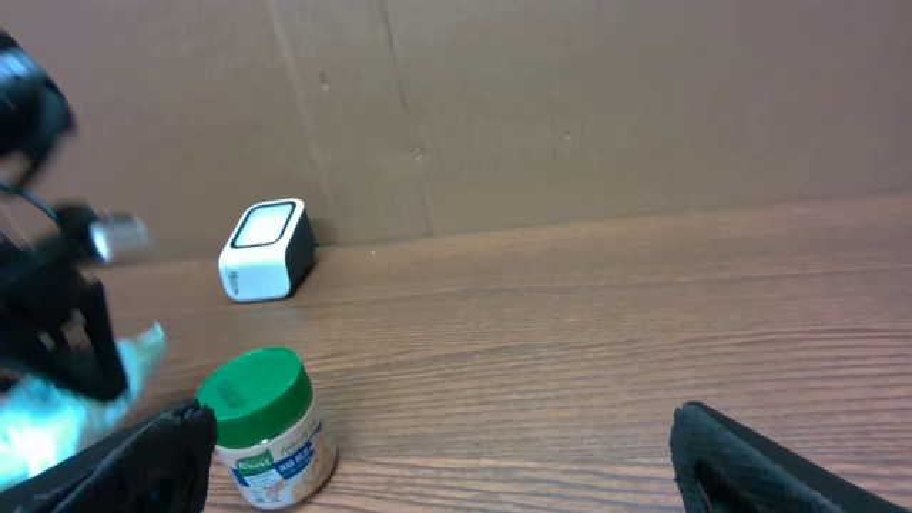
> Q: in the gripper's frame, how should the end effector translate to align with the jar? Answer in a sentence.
Lining the jaws up with the jar requires a translation of 106 millimeters to the left and 152 millimeters down.
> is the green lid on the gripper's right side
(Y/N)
N
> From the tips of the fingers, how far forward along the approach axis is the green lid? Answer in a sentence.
The gripper's remaining advance to be level with the green lid is 146 millimeters.
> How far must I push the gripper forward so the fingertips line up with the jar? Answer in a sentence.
In the gripper's forward direction, the gap from the tips to the jar measures 129 millimeters.
